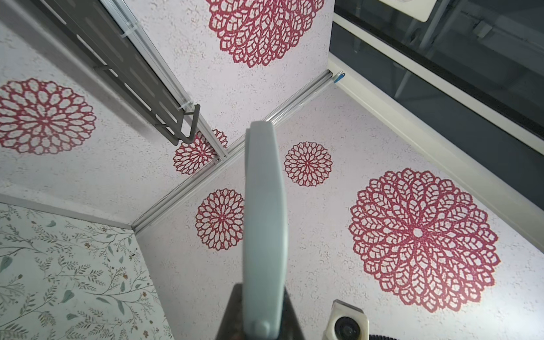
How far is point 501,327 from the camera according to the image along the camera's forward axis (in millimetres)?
587

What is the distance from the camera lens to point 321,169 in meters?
0.797

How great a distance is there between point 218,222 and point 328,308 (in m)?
0.428

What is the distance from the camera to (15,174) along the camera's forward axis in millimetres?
441

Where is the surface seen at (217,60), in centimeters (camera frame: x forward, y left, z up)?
(55.8, 14.3, 26.1)

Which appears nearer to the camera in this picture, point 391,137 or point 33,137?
point 33,137

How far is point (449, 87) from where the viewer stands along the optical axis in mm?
1687

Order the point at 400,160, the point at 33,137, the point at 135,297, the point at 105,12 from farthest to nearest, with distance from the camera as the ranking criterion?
the point at 400,160 → the point at 135,297 → the point at 33,137 → the point at 105,12

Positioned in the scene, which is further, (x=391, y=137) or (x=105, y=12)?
(x=391, y=137)

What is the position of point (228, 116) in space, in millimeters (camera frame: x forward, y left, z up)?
(727, 147, 167)

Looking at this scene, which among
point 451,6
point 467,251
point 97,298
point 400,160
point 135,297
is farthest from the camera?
point 451,6

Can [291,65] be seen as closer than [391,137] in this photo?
Yes

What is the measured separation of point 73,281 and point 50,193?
22.3 cm

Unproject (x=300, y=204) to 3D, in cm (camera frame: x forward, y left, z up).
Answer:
(76.4, -9.1, -11.0)

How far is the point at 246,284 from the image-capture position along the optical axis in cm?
6.1

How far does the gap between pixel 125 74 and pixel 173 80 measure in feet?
0.418

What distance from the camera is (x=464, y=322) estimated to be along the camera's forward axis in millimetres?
599

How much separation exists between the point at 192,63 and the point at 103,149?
0.303 metres

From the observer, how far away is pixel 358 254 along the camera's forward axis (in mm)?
686

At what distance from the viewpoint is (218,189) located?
830mm

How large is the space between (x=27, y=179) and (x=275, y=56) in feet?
2.255

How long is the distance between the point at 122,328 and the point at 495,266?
952 millimetres

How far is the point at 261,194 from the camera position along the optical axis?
64 mm
